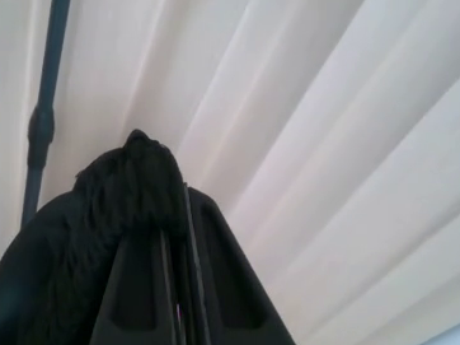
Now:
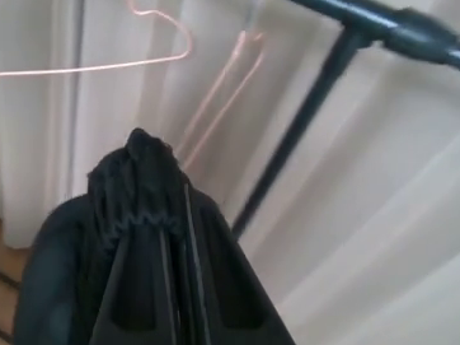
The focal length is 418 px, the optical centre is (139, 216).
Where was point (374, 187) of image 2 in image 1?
[201, 61]
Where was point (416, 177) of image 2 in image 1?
[237, 40]
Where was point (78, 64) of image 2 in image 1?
out of view
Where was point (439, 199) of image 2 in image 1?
[263, 67]
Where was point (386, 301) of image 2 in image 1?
[237, 198]
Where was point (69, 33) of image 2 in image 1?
out of view
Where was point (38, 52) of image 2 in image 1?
out of view
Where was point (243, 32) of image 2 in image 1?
out of view
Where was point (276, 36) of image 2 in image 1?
out of view
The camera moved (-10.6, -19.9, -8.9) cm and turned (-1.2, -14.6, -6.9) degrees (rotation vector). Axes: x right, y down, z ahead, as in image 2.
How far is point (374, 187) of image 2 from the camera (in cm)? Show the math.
In image 1: (201, 61)
Lens distortion: small
Without the rotation = (201, 61) rotated by (1.2, 14.6, 6.9) degrees = (339, 54)
Disparity in y = 54 − 187 = -133 px
Pixels from centre = 54 − 216 = -162 px
Depth = (focal length × move down − pixels from centre × move ahead) ÷ disparity = (418 × (-19.9) − (-162) × (-8.9)) ÷ (-133) = (-8318.2 − 1441.8) ÷ (-133) = -9760 ÷ (-133) = 73.4 cm
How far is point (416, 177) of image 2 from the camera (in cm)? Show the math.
In image 1: (237, 40)
Lens distortion: small
Without the rotation = (237, 40) rotated by (1.2, 14.6, 6.9) degrees = (385, 31)
Disparity in y = 31 − 177 = -146 px
Pixels from centre = 31 − 216 = -185 px
Depth = (focal length × move down − pixels from centre × move ahead) ÷ disparity = (418 × (-19.9) − (-185) × (-8.9)) ÷ (-146) = (-8318.2 − 1646.5) ÷ (-146) = -9964.7 ÷ (-146) = 68.3 cm
